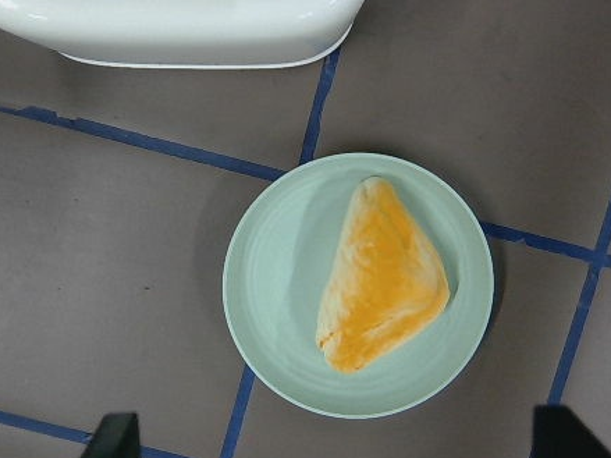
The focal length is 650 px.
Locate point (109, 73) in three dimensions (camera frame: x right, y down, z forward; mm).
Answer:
(-146, -116, 471)

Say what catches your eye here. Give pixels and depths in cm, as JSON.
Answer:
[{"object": "toaster", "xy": [157, 10], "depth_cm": 31.2}]

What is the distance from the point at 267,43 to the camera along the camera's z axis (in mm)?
348

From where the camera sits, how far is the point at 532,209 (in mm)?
499

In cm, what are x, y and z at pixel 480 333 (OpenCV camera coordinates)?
(12.9, 7.7, 48.7)

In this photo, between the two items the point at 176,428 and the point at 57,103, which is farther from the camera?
the point at 176,428

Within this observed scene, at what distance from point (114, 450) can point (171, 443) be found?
41.4 centimetres

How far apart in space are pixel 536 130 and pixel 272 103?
0.656 ft

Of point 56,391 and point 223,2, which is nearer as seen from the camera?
point 223,2

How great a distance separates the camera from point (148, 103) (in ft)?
1.561

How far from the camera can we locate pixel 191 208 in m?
0.489

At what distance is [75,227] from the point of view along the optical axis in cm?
48.8

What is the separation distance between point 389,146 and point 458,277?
111mm

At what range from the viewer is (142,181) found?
1.590 ft

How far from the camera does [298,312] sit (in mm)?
498

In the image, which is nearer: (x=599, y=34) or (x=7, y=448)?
(x=599, y=34)

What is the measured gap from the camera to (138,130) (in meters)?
0.479

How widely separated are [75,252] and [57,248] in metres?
0.014
